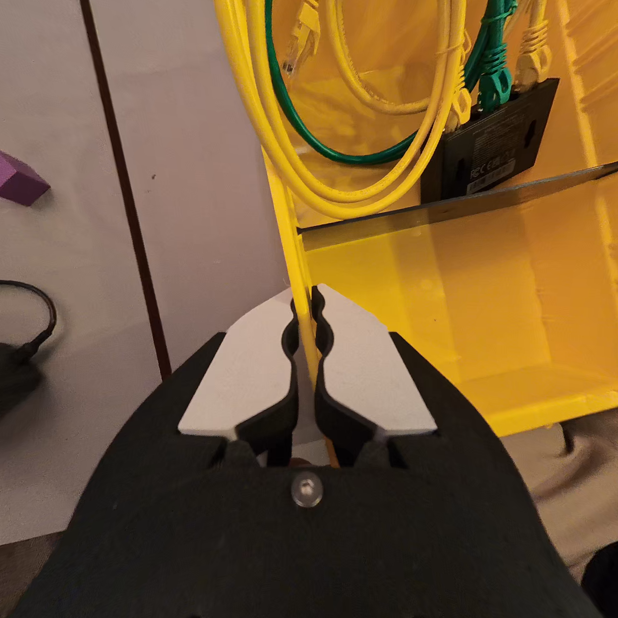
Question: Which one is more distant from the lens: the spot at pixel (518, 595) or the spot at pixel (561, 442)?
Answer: The spot at pixel (561, 442).

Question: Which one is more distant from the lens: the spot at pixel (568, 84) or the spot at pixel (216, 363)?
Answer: The spot at pixel (568, 84).

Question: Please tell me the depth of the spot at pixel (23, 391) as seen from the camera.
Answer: About 19.9 cm.

